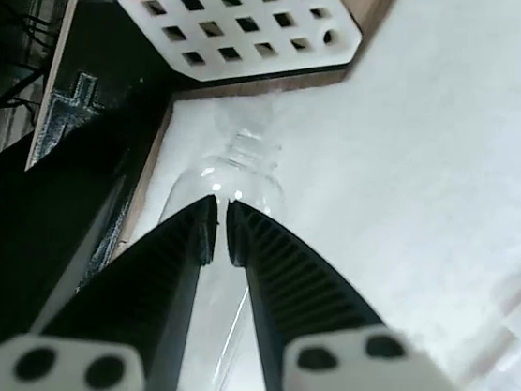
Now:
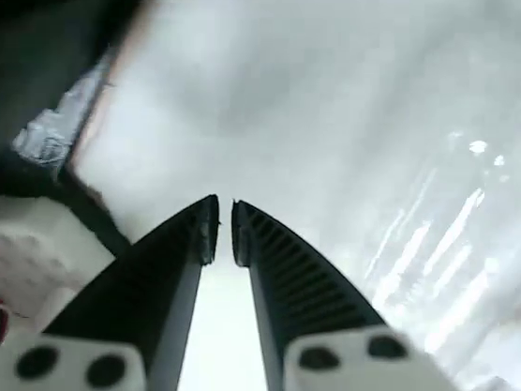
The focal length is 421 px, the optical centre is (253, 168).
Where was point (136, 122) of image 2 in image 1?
hidden
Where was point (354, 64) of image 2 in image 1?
[341, 174]
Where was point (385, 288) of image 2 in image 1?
hidden
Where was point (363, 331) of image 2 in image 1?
on the gripper
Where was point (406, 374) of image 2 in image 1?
on the gripper
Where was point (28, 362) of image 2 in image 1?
on the gripper
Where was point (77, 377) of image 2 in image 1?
on the gripper
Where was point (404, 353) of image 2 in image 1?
on the gripper
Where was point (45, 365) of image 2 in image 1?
on the gripper
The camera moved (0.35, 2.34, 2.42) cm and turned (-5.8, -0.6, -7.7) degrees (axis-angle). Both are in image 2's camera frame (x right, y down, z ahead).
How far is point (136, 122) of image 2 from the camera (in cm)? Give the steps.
In image 1: hidden, so can't triangulate
Estimated depth ≈ 15.1 cm
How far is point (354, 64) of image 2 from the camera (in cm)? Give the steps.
In image 1: (341, 174)
Lens distortion: small
Corrected for the turn = (341, 174) rotated by (5.8, 0.6, 7.7) degrees = (347, 144)
Disparity in y = 144 - 64 = 80 px
Pixels from centre = 144 - 168 = -24 px
Depth = (focal length * move down - pixels from centre * move ahead) / disparity = (421 * 2.34 - (-24) * 2.42) / 80 = (985.14 - (-58.08)) / 80 = 1043.22 / 80 = 13.0 cm
